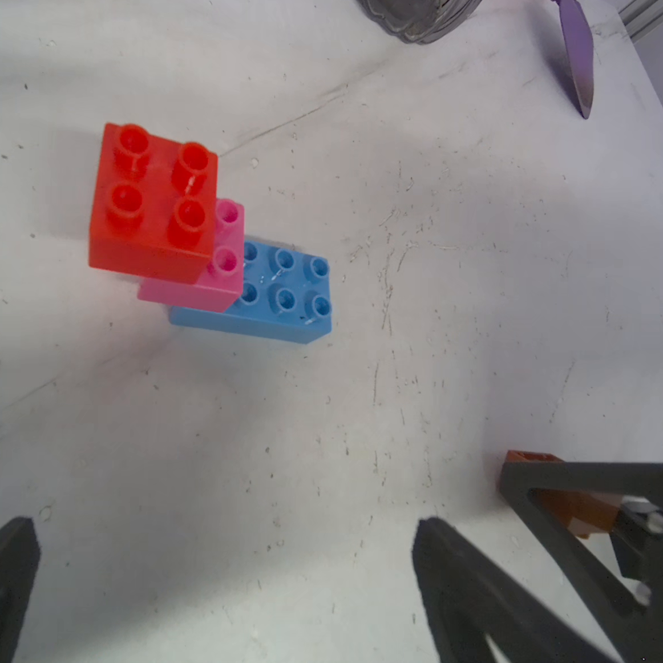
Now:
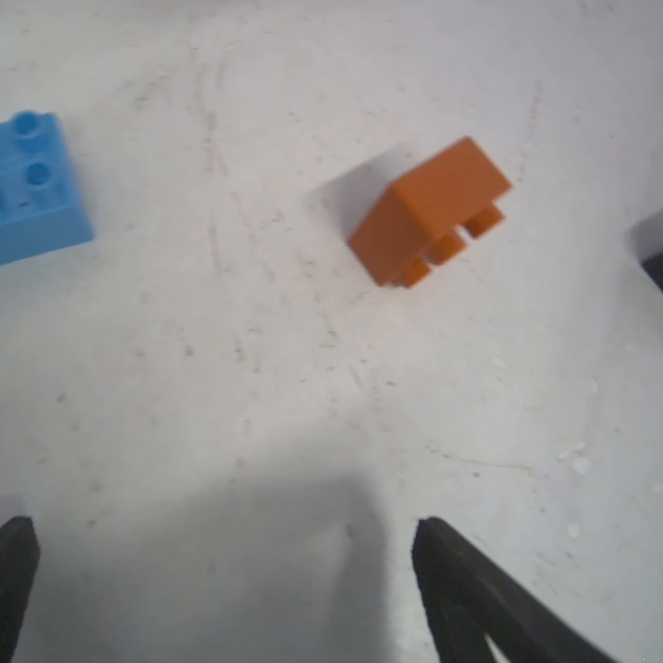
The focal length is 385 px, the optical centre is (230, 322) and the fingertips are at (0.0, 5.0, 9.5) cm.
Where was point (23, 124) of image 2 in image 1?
[320, 267]
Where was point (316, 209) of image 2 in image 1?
[437, 386]
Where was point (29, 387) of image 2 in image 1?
[249, 433]
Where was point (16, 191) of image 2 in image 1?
[302, 307]
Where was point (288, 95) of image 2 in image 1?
[437, 296]
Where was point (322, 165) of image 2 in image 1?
[446, 356]
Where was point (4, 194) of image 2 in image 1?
[297, 307]
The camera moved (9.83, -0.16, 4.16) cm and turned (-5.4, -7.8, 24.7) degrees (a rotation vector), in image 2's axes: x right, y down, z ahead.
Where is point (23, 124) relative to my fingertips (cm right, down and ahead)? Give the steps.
In image 1: (320, 267)
Lens distortion: small
With the camera's turn undone = (320, 267) rotated by (5.4, 7.8, -24.7) degrees = (337, 181)
Parallax in x = 337 - 23 = 314 px
Pixels from centre = 337 - 230 = 107 px
Depth = (focal length * move right - pixels from centre * move ahead) / parallax = (385 * 9.83 - 107 * 4.16) / 314 = (3784.55 - 445.12) / 314 = 3339.43 / 314 = 10.6 cm
Right of the camera ≈ -5.7 cm
Down from the camera ≈ -5.1 cm
From the fingertips = (right, down, depth) - fingertips = (-5.7, -5.1, 10.6) - (0.0, 5.0, 9.5) = (-5.7, -10.1, 1.1) cm
Would closing now pinch that exact spot? no
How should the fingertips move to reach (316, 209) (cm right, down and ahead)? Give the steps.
In image 1: (437, 386)
Lens distortion: small
With the camera's turn undone = (437, 386) rotated by (5.4, 7.8, -24.7) degrees = (510, 242)
Parallax in x = 510 - 316 = 194 px
Pixels from centre = 510 - 230 = 280 px
Depth = (focal length * move right - pixels from centre * move ahead) / parallax = (385 * 9.83 - 280 * 4.16) / 194 = (3784.55 - 1164.8) / 194 = 2619.75 / 194 = 13.5 cm
Right of the camera ≈ 3.0 cm
Down from the camera ≈ -3.7 cm
From the fingertips = (right, down, depth) - fingertips = (3.0, -3.7, 13.5) - (0.0, 5.0, 9.5) = (3.0, -8.7, 4.0) cm
Would closing now pinch that exact spot? no
